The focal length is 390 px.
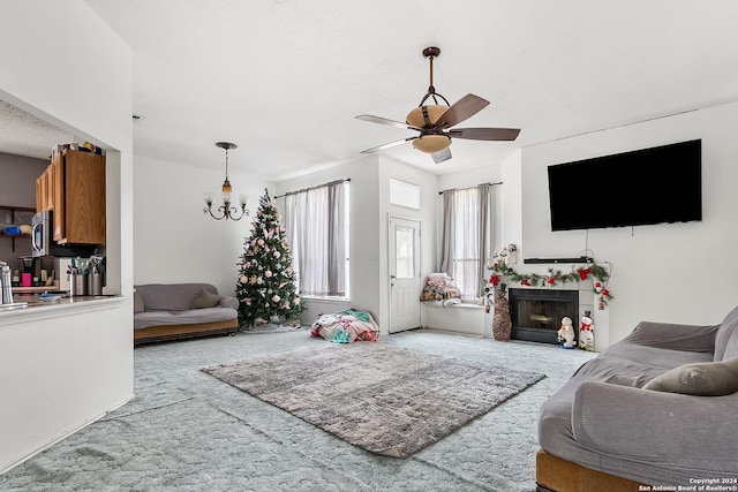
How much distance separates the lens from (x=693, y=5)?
2.74 meters

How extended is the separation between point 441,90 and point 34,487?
14.1 feet

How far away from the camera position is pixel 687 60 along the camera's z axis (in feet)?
11.3

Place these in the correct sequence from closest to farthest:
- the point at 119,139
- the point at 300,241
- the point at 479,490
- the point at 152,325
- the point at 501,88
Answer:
the point at 479,490
the point at 119,139
the point at 501,88
the point at 152,325
the point at 300,241

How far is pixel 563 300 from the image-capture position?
557 centimetres

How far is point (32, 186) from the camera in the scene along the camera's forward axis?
234 inches

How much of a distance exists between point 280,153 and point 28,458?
4970mm

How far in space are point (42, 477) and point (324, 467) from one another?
4.92 feet

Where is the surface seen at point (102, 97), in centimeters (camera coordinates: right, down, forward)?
(-205, -114, 296)

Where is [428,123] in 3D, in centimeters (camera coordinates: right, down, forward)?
(49, -100, 315)

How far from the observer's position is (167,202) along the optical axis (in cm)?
671

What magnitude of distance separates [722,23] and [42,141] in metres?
7.56

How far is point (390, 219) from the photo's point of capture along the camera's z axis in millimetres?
6598

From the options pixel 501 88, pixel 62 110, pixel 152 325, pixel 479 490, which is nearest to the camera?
pixel 479 490

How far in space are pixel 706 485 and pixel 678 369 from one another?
0.43 m

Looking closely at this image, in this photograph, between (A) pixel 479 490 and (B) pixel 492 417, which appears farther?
(B) pixel 492 417

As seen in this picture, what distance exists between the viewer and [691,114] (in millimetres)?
4602

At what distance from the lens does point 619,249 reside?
5105mm

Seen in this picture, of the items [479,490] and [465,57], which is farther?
[465,57]

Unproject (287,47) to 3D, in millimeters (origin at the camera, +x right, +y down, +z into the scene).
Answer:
(-688, -1677, 3260)

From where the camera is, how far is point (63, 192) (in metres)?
3.11

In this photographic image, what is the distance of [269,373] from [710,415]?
141 inches

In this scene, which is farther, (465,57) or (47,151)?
(47,151)
